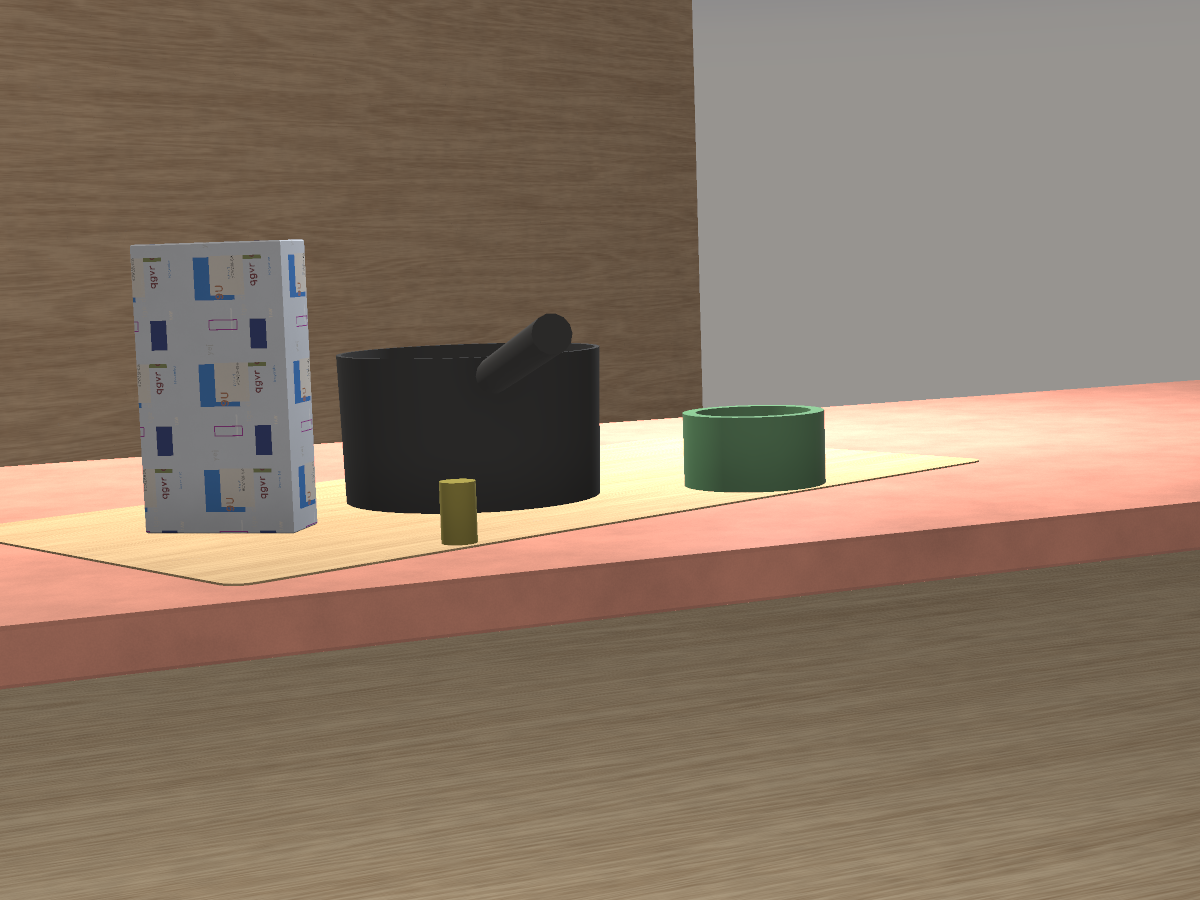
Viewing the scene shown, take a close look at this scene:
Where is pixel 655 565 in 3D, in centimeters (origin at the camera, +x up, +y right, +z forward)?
(-6.0, 2.9, 101.6)

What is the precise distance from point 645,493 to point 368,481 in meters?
0.179

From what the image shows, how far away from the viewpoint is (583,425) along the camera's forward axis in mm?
1238

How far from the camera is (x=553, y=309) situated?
6.030 meters

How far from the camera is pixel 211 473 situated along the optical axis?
114.5 centimetres

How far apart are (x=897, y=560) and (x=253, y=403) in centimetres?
37.7

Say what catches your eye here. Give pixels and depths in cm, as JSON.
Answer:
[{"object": "pot", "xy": [473, 422], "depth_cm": 119.4}]

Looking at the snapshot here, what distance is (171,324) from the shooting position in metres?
1.140

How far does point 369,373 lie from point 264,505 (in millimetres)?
119

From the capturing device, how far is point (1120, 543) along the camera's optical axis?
1137 mm

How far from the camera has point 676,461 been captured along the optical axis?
1445mm

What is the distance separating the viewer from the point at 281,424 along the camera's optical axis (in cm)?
113.2

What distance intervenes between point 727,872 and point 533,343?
1.948m

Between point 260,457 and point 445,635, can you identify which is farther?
point 260,457

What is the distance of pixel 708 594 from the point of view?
1.030 metres

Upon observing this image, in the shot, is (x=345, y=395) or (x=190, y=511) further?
(x=345, y=395)

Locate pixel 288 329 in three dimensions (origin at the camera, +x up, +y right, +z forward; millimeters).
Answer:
(69, -179, 1132)

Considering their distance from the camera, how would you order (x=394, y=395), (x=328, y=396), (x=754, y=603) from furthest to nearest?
1. (x=328, y=396)
2. (x=754, y=603)
3. (x=394, y=395)
